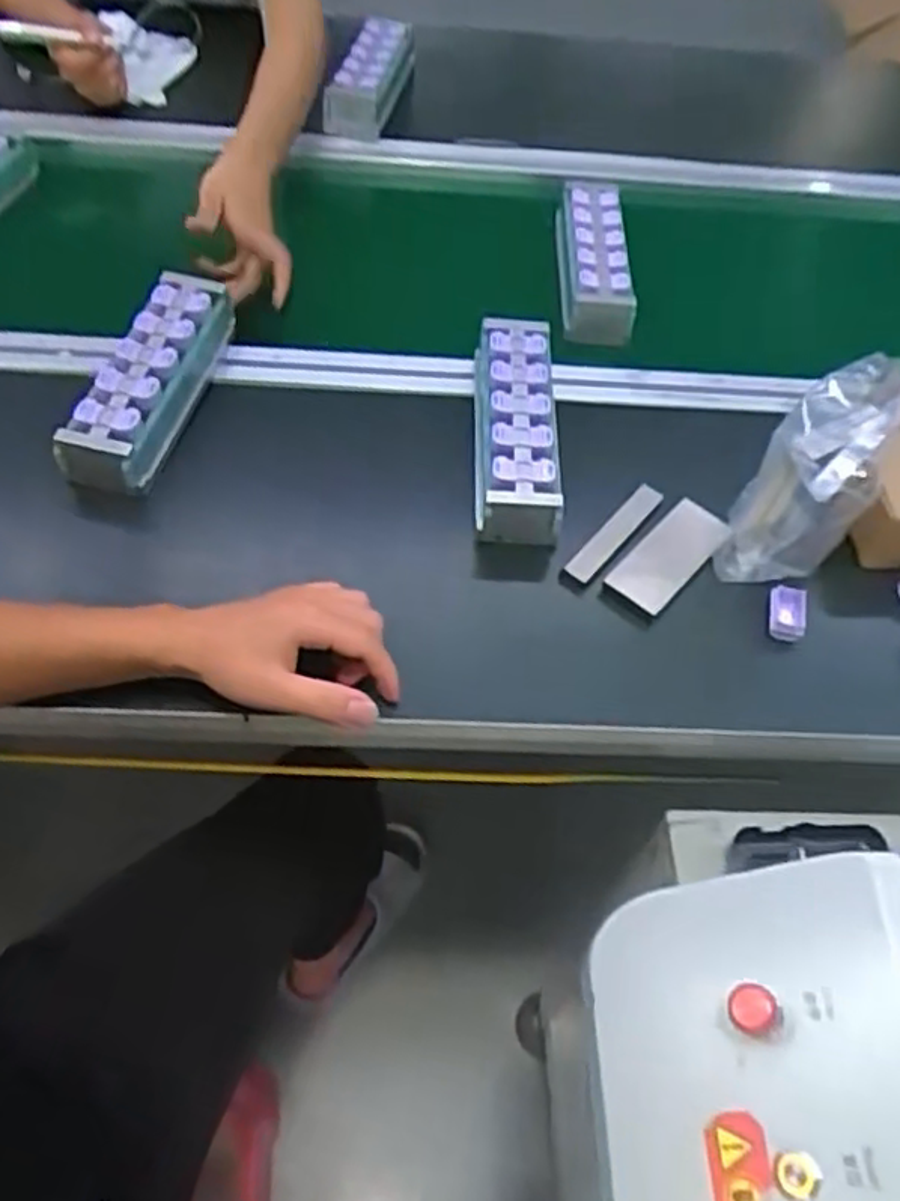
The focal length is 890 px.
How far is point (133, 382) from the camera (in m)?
0.630
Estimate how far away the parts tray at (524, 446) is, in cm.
66.8
